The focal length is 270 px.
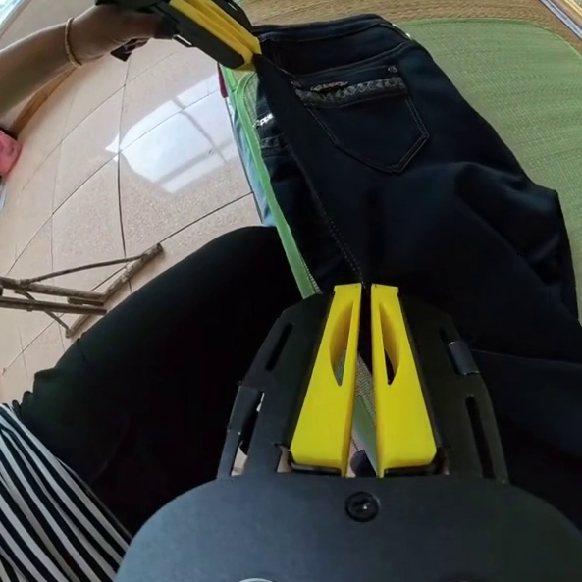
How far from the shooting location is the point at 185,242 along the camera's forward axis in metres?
1.037

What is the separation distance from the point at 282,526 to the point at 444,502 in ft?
0.104

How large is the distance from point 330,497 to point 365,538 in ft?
0.035

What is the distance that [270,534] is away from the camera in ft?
0.133

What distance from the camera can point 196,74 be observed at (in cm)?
111.8

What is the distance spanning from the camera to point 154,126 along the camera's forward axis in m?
1.142

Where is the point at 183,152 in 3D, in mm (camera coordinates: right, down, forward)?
(-485, -576, 1083)

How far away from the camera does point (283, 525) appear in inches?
1.65

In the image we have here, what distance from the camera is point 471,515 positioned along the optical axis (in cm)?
3.4

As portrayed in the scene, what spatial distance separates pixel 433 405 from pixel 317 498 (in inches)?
1.57

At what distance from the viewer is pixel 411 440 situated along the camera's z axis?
58 millimetres

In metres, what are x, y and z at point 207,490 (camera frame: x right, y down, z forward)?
(-0.020, 0.042, 0.050)

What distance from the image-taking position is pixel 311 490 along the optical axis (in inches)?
1.84

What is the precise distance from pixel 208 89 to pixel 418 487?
1485 mm

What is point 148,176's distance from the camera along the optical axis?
3.656 feet

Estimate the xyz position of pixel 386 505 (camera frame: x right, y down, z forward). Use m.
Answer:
(0.016, 0.041, 0.041)

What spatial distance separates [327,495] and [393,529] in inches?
0.57

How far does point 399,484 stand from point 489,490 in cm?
1.9
